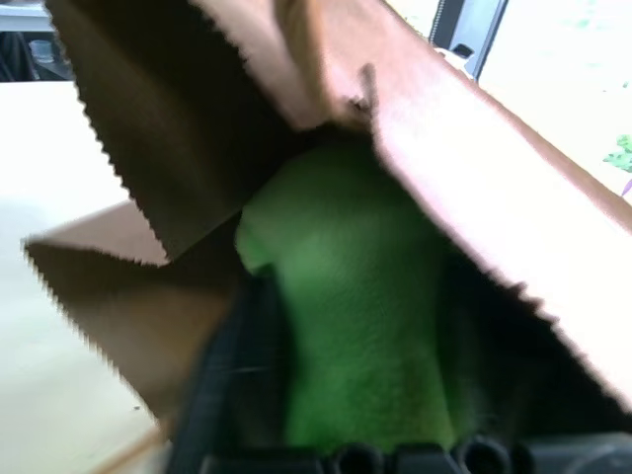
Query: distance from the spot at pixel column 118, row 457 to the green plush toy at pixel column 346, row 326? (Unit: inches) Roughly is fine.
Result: Around 5 inches
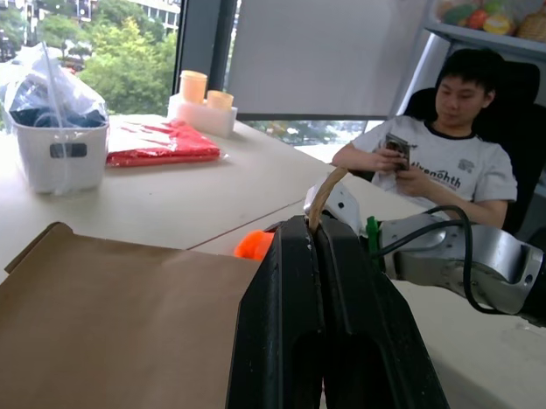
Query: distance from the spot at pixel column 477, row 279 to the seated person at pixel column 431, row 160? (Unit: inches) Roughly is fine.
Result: Around 30 inches
